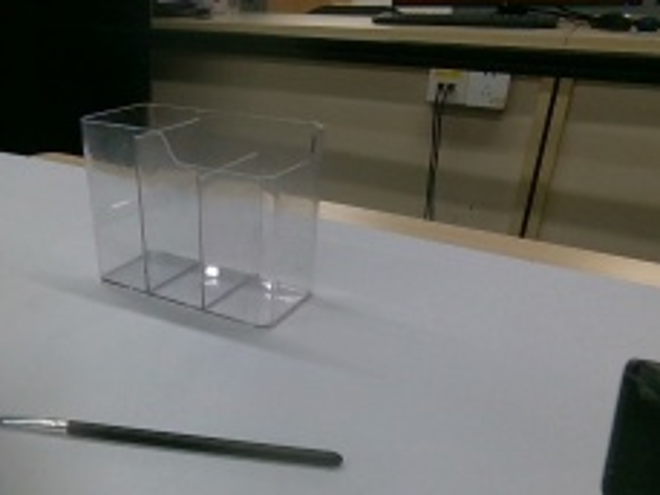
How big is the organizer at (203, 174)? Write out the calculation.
True size ~ 13.4 cm
Opposite edges: (90, 201), (316, 227)
Apparent size = sqrt((316 - 90)**2 + (227 - 201)**2) = 227 px
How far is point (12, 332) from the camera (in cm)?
34.3
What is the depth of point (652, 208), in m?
1.31
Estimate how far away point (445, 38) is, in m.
1.06
